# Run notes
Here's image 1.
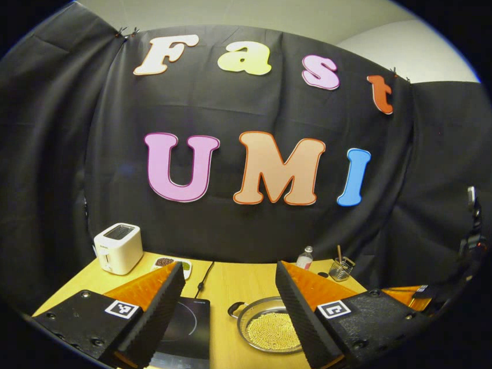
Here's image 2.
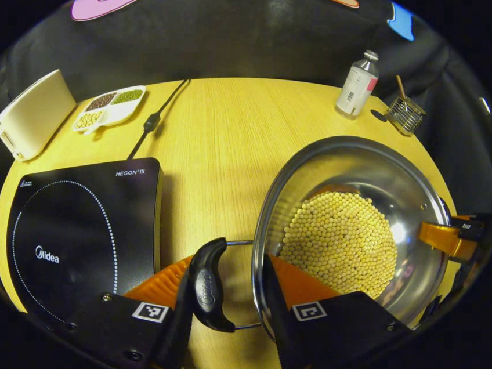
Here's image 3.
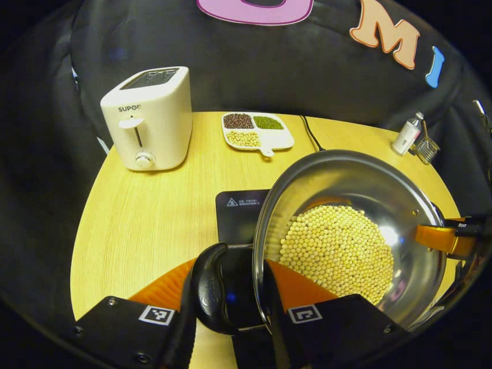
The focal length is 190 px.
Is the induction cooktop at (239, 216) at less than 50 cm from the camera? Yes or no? Yes
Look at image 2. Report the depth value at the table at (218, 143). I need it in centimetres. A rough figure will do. 25
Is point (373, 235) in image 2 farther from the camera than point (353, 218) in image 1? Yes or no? No
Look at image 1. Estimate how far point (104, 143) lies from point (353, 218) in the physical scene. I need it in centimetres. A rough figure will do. 120
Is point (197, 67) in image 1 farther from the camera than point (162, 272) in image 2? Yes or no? Yes
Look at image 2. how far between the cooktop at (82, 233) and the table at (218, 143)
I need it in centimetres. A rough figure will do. 21
